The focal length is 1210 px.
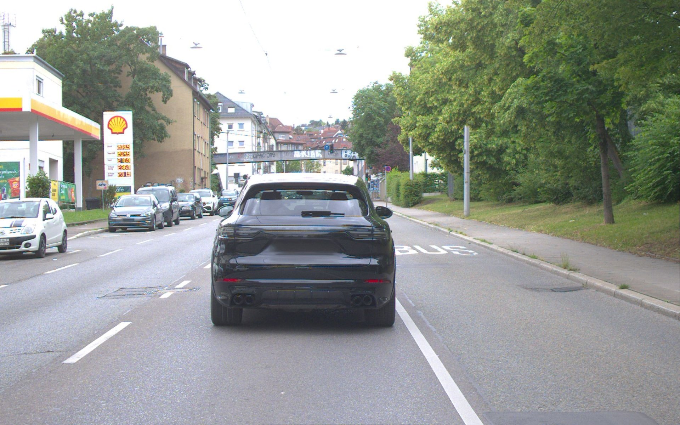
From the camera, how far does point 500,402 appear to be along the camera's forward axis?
28.7 ft

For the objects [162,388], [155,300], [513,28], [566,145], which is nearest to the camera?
[162,388]

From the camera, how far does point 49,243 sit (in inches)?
1141

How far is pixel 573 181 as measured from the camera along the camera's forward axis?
45.4 metres

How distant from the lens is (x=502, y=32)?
41.9 metres

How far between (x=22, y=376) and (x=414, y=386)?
3157 millimetres

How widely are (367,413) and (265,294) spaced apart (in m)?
3.80

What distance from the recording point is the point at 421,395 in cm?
889

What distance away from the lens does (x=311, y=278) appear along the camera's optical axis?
12.0 m

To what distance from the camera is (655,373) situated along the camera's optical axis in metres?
10.1

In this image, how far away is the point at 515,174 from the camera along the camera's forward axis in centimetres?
5468

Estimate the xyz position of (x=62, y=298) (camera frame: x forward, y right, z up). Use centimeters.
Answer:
(1713, -388, -126)

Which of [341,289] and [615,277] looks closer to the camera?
[341,289]

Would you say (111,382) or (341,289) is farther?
(341,289)

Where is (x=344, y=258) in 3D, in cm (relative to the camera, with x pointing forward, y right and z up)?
(1192, 6, -49)

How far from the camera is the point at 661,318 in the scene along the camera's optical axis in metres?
14.3

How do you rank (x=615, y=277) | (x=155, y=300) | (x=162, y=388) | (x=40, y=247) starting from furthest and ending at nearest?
(x=40, y=247)
(x=615, y=277)
(x=155, y=300)
(x=162, y=388)

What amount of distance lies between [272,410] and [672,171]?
1058 inches

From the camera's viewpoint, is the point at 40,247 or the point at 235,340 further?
the point at 40,247

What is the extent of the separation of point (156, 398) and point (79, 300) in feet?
27.1

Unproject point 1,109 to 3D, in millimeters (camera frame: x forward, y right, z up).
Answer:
(52449, -14521, 4240)

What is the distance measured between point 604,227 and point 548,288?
42.5 ft

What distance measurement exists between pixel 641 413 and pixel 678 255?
1462 centimetres
